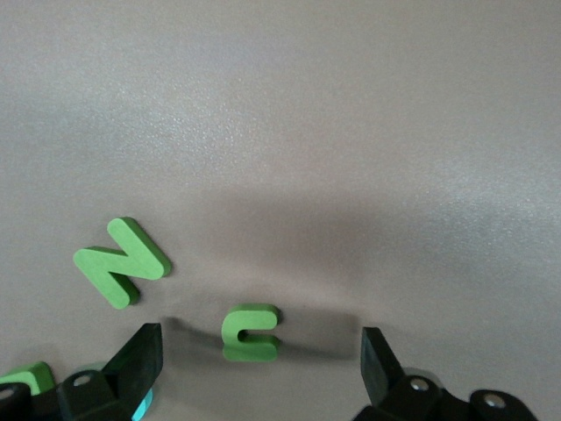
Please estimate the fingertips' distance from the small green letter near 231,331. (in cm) 2.5 centimeters
